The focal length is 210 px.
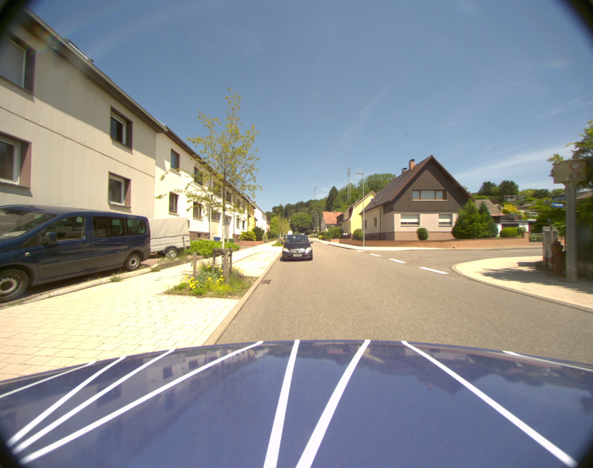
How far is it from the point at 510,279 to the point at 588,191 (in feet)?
9.76

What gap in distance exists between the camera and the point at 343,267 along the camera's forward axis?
32.9ft

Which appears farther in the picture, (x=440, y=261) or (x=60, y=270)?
(x=440, y=261)

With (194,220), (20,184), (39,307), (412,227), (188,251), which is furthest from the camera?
(412,227)

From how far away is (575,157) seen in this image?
5.58m

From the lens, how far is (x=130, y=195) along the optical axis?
9.96 meters

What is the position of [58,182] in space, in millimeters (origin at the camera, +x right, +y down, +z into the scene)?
(-7936, -1803, 6902)

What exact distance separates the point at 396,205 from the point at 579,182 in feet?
61.7

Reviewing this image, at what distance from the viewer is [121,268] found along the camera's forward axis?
21.3 feet

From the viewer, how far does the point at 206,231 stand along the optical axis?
61.5 ft

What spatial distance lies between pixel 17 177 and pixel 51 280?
410cm

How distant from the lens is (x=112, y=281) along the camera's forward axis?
19.7 feet

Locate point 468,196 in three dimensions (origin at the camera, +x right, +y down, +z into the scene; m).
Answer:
(18.93, -4.36, 23.09)

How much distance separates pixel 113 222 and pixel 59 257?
5.78ft

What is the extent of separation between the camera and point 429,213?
23.6 m

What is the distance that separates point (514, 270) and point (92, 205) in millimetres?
16745

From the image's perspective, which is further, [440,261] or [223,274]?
[440,261]

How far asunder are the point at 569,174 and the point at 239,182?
28.1ft

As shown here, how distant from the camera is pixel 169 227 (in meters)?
10.0

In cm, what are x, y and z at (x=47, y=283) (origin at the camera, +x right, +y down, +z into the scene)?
(-543, 102, 453)

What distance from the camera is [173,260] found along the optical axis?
29.6 ft

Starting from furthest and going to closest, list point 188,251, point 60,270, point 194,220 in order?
point 194,220, point 188,251, point 60,270

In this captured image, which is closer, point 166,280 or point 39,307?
point 39,307
